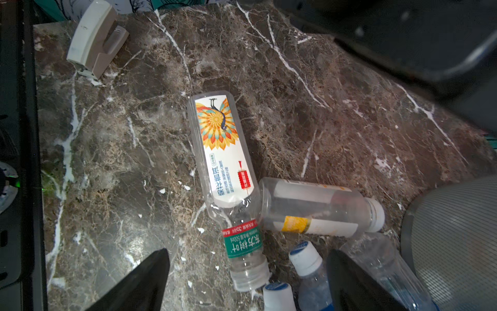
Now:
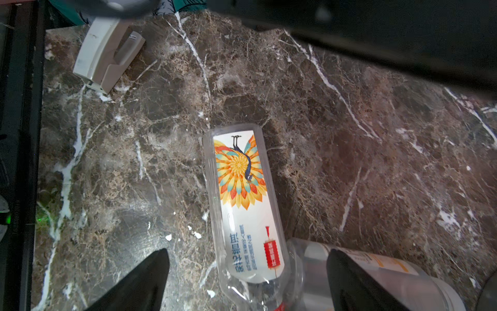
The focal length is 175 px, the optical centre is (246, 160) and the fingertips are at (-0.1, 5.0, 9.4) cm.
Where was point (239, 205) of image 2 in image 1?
[218, 147]
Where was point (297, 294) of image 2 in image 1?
[265, 215]
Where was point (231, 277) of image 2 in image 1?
[215, 200]
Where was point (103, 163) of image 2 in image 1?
[99, 136]
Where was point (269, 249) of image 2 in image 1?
[242, 176]
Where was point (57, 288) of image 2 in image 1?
[68, 237]
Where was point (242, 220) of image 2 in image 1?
[221, 157]
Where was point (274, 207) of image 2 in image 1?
[245, 150]
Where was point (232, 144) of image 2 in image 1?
[209, 105]
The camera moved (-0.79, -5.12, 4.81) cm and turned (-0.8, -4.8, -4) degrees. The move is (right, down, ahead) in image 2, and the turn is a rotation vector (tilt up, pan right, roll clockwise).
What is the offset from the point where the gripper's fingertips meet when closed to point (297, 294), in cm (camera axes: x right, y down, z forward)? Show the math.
Match in image 1: (265, 215)
Lens distortion: small
With the camera's turn undone = (265, 215) rotated by (0.8, 4.8, 4) degrees = (276, 215)
Disparity in y = 215 - 294 = -79 px
Pixels from centre = 215 - 160 = 55 px
Depth = (focal length * move down - pixels from centre * move ahead) / disparity = (175 * (-5.12) - 55 * 4.81) / (-79) = (-896 - 264.55) / (-79) = -1160.55 / (-79) = 14.7 cm
Right of the camera ~ 4.3 cm
Down from the camera ~ 10.5 cm
From the fingertips = (right, down, depth) - fingertips = (4.3, 10.5, 14.7) - (-0.1, 5.0, 9.4) = (4.4, 5.5, 5.3) cm
Between the fingers? no
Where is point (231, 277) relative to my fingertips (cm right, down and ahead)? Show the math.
Match in image 1: (215, 200)
Lens distortion: small
With the camera's turn undone = (215, 200) rotated by (0.8, 4.8, 4) degrees = (227, 195)
Disparity in y = 195 - 277 = -82 px
Pixels from centre = 195 - 160 = 35 px
Depth = (focal length * move down - pixels from centre * move ahead) / disparity = (175 * (-5.12) - 35 * 4.81) / (-82) = (-896 - 168.35) / (-82) = -1064.35 / (-82) = 13.0 cm
Right of the camera ~ -1.1 cm
Down from the camera ~ 8.2 cm
From the fingertips = (right, down, depth) - fingertips = (-1.1, 8.2, 13.0) - (-0.1, 5.0, 9.4) = (-1.0, 3.2, 3.6) cm
Between the fingers? no
